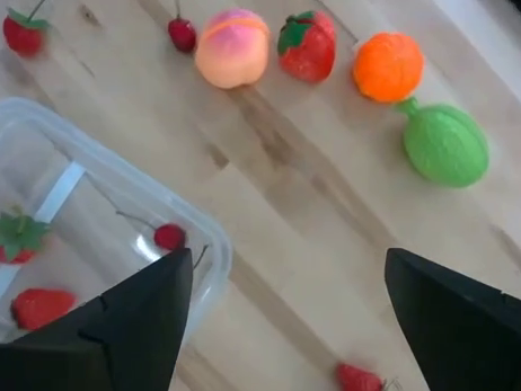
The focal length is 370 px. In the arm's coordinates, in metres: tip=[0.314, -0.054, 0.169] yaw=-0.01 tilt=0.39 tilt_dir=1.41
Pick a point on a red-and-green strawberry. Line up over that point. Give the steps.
Red-and-green strawberry: at (307, 38)
Going straight down, the gripper lands at: (264, 232)
Error right in the image ≈ 0.027 m
Error up in the image ≈ 0.135 m
Image right, in the arm's axes = (cos(yaw), sin(yaw)) = (cos(-0.01), sin(-0.01)) = (1.000, -0.010)
Image up, in the arm's axes = (-sin(yaw), cos(yaw)) = (0.010, 1.000)
Move = error right · image right + error up · image up = 0.027 · (1.000, -0.010) + 0.135 · (0.010, 1.000) = (0.028, 0.135) m
Goal = tip + move = (0.314, -0.054) + (0.028, 0.135) = (0.342, 0.081) m
Distance to move = √(0.028² + 0.135²) = 0.138 m
Lined up before moving (within 0.02 m)? 0.138 ≥ 0.02, so no
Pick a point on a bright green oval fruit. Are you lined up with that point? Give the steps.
Bright green oval fruit: at (444, 141)
Going straight down, the gripper lands at: (264, 232)
Error right in the image ≈ 0.129 m
Error up in the image ≈ 0.067 m
Image right, in the arm's axes = (cos(yaw), sin(yaw)) = (cos(-0.01), sin(-0.01)) = (1.000, -0.010)
Image up, in the arm's axes = (-sin(yaw), cos(yaw)) = (0.010, 1.000)
Move = error right · image right + error up · image up = 0.129 · (1.000, -0.010) + 0.067 · (0.010, 1.000) = (0.130, 0.066) m
Goal = tip + move = (0.314, -0.054) + (0.130, 0.066) = (0.444, 0.012) m
Distance to move = √(0.130² + 0.066²) = 0.146 m
Lined up (within 0.02 m)? 0.146 ≥ 0.02, so no
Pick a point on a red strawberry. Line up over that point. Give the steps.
Red strawberry: at (42, 304)
Going straight down, the gripper lands at: (264, 232)
Error right in the image ≈ -0.154 m
Error up in the image ≈ -0.050 m
Image right, in the arm's axes = (cos(yaw), sin(yaw)) = (cos(-0.01), sin(-0.01)) = (1.000, -0.010)
Image up, in the arm's axes = (-sin(yaw), cos(yaw)) = (0.010, 1.000)
Move = error right · image right + error up · image up = -0.154 · (1.000, -0.010) + (-0.050) · (0.010, 1.000) = (-0.154, -0.048) m
Goal = tip + move = (0.314, -0.054) + (-0.154, -0.048) = (0.160, -0.102) m
Distance to move = √((-0.154)² + (-0.048)²) = 0.161 m
Lined up before moving (within 0.02 m)? 0.161 ≥ 0.02, so no
